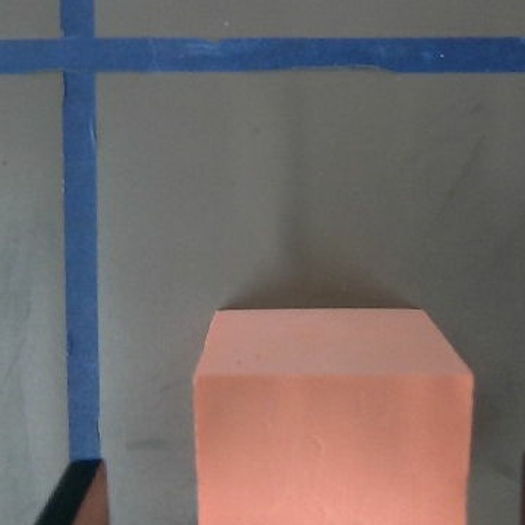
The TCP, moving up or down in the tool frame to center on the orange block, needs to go 1.8 centimetres up.
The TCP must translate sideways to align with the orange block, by 0.4 centimetres to the right.
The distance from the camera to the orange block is 15.0 centimetres.
